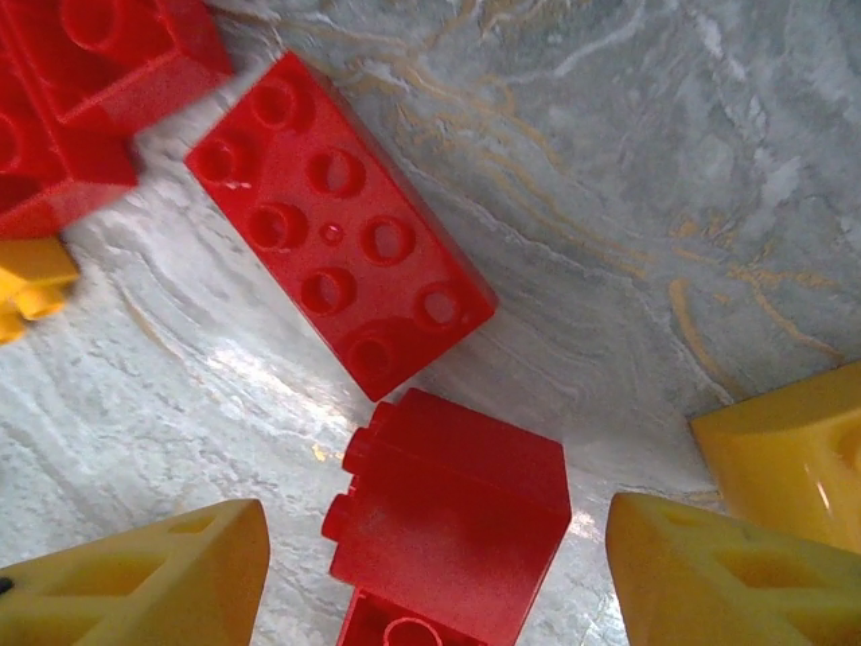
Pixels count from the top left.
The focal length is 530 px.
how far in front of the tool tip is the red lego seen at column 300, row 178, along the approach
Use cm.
About 3 cm.
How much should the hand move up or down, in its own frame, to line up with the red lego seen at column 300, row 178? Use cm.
Up by 5 cm.
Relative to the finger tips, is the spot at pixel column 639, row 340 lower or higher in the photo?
Higher.
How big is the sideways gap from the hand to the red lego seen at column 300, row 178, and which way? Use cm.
Left by 3 cm.
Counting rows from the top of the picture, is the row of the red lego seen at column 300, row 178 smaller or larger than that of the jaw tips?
Smaller.
